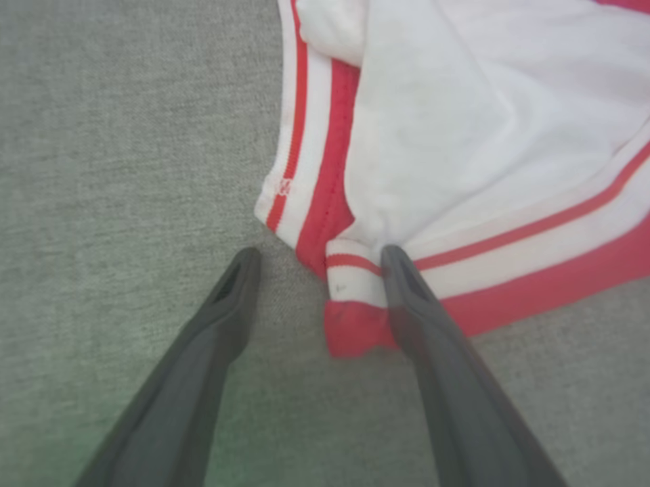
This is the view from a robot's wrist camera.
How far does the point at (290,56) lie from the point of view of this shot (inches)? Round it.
4 in
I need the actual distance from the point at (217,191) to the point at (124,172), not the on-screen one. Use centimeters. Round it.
3 cm
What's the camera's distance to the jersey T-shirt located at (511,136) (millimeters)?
97 mm
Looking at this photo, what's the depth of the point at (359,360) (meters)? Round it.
0.10 m
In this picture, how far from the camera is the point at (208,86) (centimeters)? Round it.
11 cm
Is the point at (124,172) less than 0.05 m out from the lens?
nope
